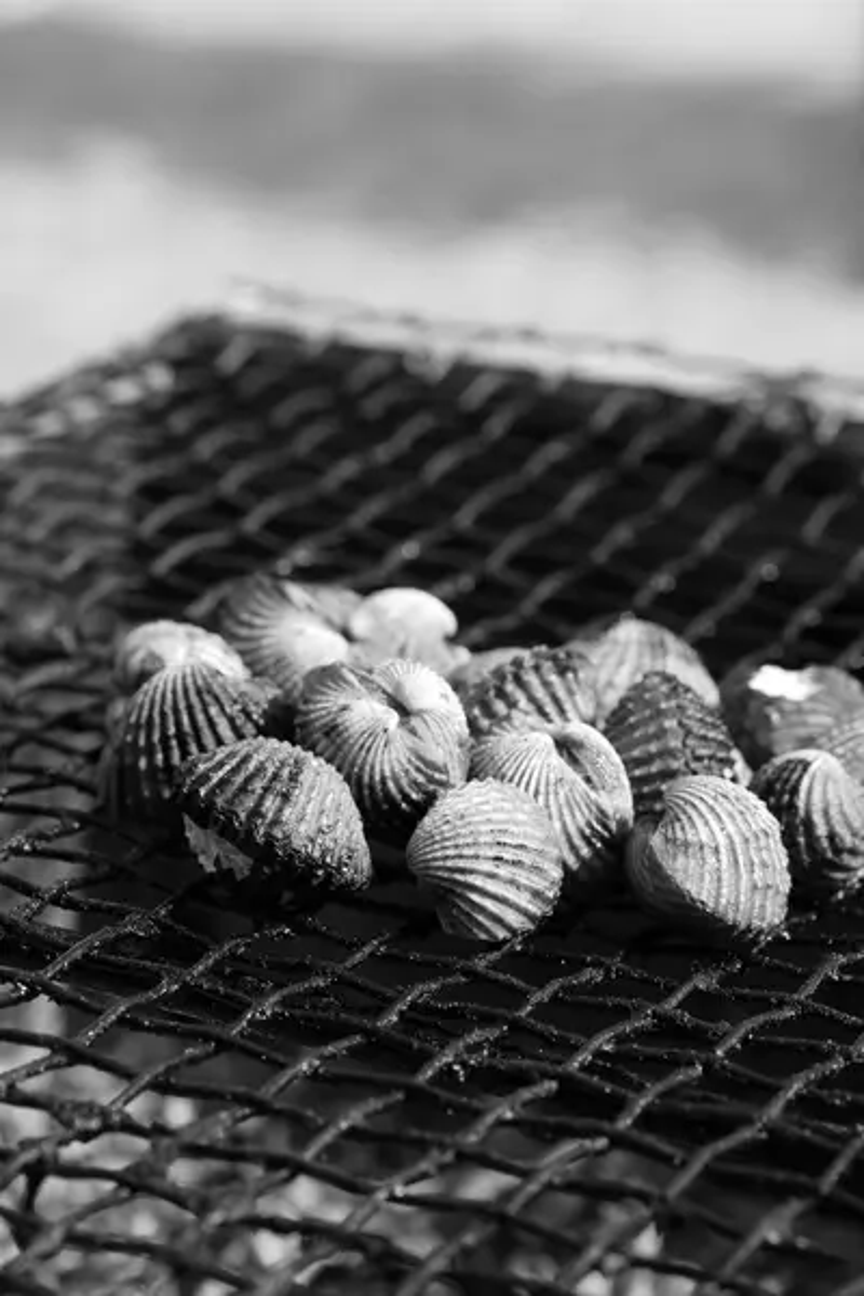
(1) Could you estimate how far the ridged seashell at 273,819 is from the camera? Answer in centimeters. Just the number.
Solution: 54.2
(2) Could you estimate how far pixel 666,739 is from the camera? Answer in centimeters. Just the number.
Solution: 58.0
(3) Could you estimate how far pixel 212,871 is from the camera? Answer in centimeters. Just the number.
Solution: 55.3
